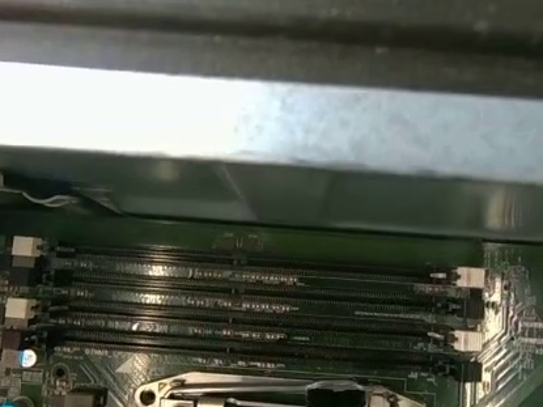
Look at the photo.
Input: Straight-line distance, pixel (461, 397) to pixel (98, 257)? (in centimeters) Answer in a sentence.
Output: The actual distance between pixel (461, 397) and pixel (98, 257) is close to 13.8 centimeters.
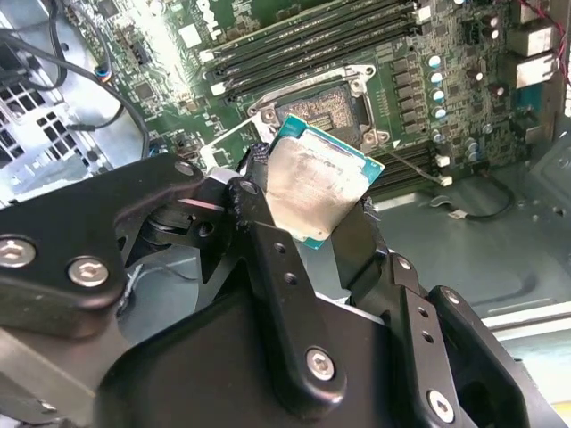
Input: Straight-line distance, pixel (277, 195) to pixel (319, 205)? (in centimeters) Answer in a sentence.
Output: The actual distance between pixel (277, 195) and pixel (319, 205) is close to 1.8 centimeters.
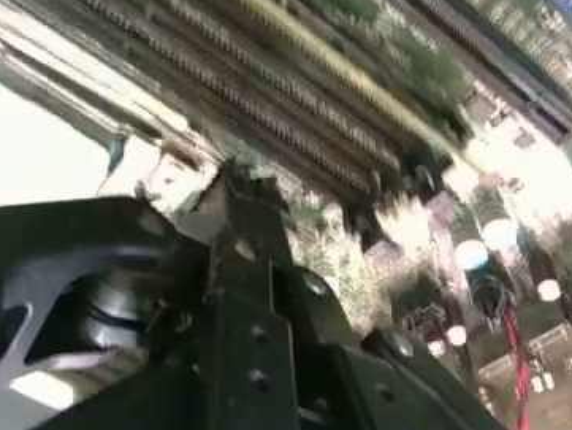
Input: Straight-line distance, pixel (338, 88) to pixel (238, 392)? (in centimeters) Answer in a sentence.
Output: The actual distance between pixel (338, 88) and pixel (238, 392) is close to 9.5 centimeters.
